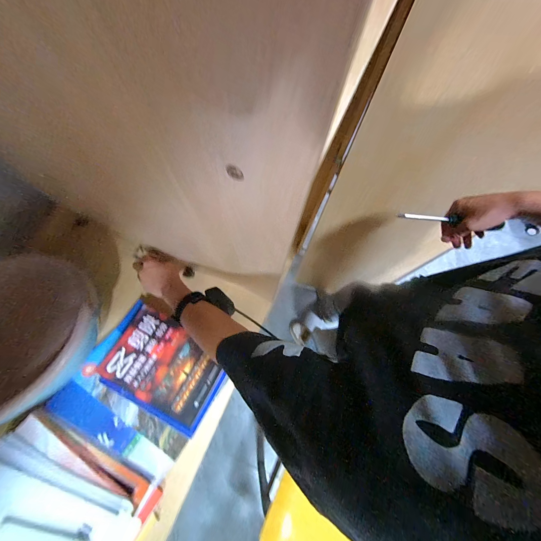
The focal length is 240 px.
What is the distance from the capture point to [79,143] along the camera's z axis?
529 mm

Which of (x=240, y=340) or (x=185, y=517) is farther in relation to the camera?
(x=185, y=517)

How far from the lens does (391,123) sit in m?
0.446

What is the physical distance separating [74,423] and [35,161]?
21.39 inches

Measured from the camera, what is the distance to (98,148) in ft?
1.797

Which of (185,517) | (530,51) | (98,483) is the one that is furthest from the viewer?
(185,517)

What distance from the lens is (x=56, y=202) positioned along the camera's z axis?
0.534 meters

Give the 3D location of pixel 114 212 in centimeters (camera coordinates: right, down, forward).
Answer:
(-39.7, -14.8, 60.9)

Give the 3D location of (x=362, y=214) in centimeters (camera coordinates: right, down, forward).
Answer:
(25.8, -15.8, 67.4)

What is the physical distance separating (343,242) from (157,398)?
2.334 ft

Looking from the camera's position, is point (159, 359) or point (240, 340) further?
point (159, 359)

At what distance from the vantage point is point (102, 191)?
0.585 metres

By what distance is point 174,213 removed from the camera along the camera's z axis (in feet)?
2.300

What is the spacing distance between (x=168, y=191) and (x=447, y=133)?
2.144 ft

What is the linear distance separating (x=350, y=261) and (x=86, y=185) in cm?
83.8

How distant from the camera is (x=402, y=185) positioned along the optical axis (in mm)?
534

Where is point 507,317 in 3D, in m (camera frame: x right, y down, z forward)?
(0.153, 0.030, 0.155)

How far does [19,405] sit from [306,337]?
1.035 meters

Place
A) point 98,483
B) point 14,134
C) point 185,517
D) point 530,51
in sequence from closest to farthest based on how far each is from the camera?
point 530,51, point 98,483, point 14,134, point 185,517

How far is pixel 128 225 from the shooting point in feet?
2.078

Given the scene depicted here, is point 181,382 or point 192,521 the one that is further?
point 192,521

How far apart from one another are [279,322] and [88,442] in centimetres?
89.9

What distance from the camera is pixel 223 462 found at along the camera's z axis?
1170mm
